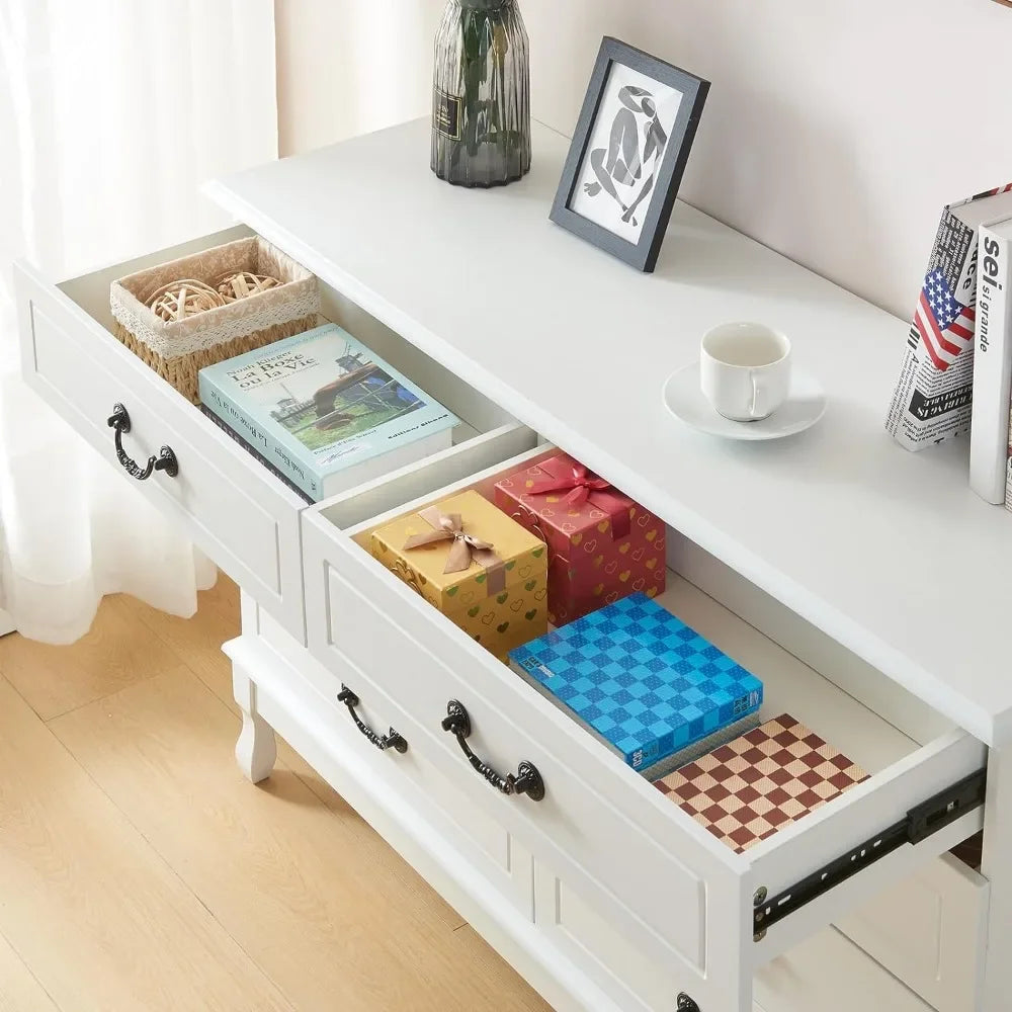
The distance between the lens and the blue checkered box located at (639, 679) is 203.0 cm.
